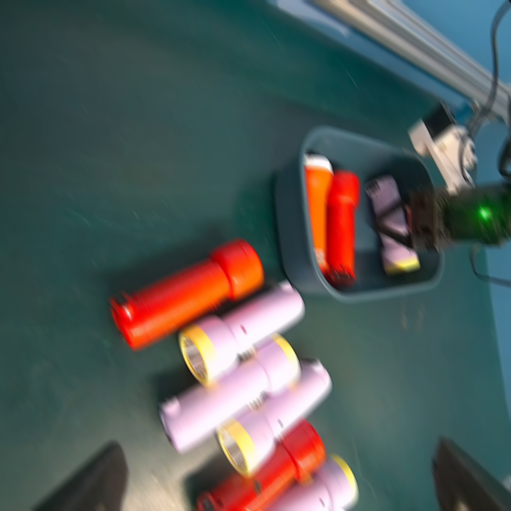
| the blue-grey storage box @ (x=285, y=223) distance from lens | 32.0 centimeters |
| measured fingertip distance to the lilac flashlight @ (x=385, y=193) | 38.4 centimeters |
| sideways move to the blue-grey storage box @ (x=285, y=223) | Right by 0.7 centimeters |
